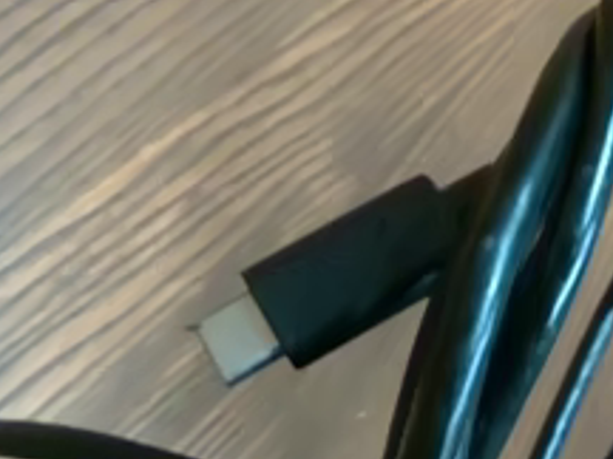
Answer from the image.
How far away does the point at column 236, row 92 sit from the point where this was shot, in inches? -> The point at column 236, row 92 sits about 15.8 inches away.
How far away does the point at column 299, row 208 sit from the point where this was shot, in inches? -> The point at column 299, row 208 sits about 15.9 inches away.
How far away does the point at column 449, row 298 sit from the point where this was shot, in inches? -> The point at column 449, row 298 sits about 3.5 inches away.
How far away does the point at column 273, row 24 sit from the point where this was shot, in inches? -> The point at column 273, row 24 sits about 16.8 inches away.
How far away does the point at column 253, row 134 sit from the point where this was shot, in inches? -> The point at column 253, row 134 sits about 15.8 inches away.
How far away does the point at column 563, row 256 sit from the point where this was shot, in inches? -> The point at column 563, row 256 sits about 3.7 inches away.
